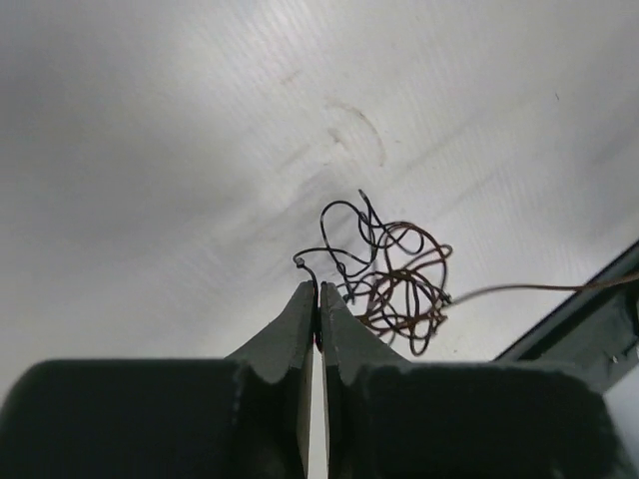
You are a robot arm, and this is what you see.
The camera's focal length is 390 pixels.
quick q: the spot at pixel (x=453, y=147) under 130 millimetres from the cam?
nope
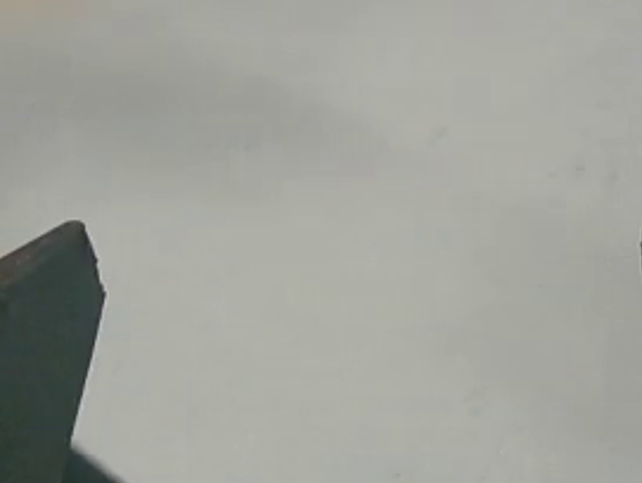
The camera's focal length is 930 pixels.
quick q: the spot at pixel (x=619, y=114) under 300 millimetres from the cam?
nope
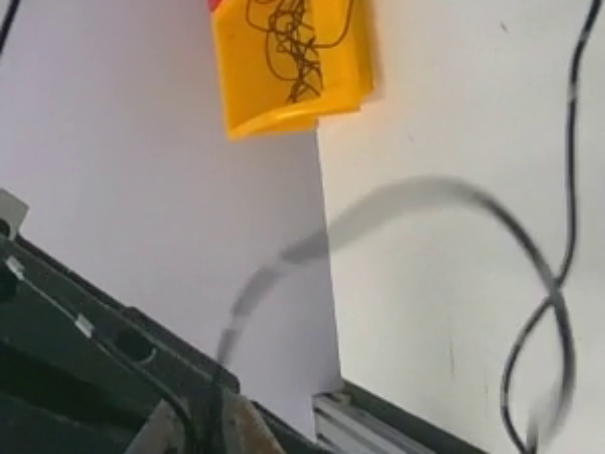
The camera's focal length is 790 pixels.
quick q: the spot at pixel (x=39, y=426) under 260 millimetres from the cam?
yep
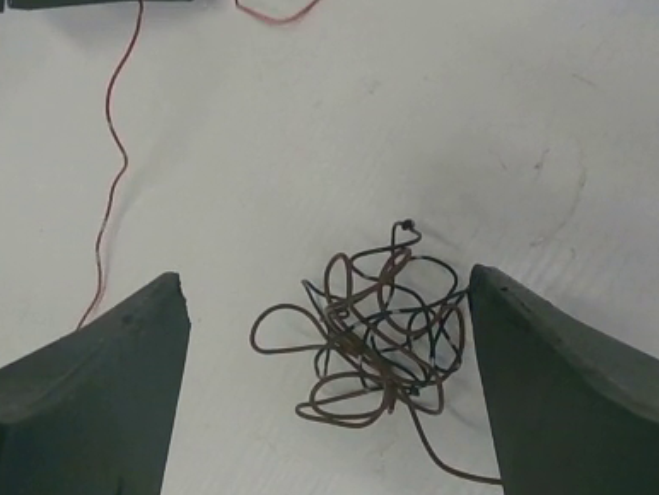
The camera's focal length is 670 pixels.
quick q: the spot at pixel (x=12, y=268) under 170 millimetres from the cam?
nope
